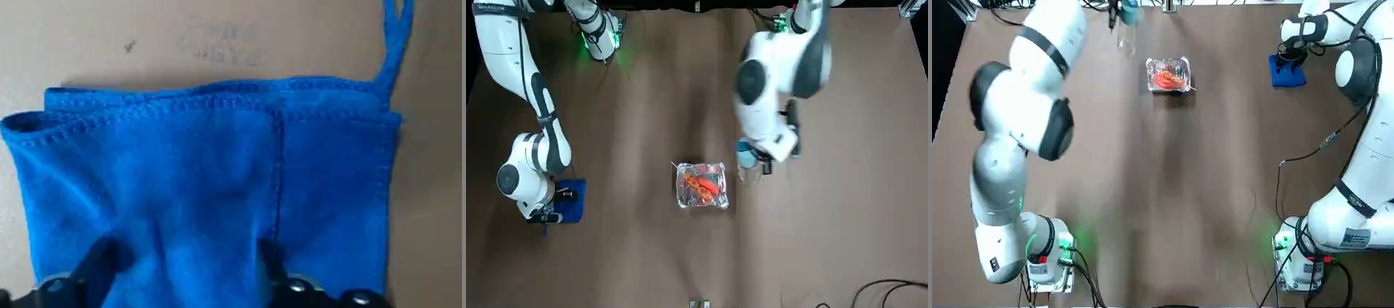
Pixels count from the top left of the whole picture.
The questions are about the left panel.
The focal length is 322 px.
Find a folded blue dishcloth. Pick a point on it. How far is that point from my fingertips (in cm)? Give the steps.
Where the fingertips would meet: pixel (186, 247), depth ≈ 15.6 cm
Folded blue dishcloth: pixel (204, 167), depth ≈ 13.6 cm
Ahead = object depth − fingertip depth = 13.6 − 15.6 = -2.0 cm
Right of the fingertips ≈ 0.9 cm
Down from the fingertips ≈ -4.1 cm
Distance = √(ahead² + right² + down²) = √((-2.0)² + 0.9² + (-4.1)²) = 4.6 cm
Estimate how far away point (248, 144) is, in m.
0.136
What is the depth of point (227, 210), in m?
0.144
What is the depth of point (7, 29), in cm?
13.7
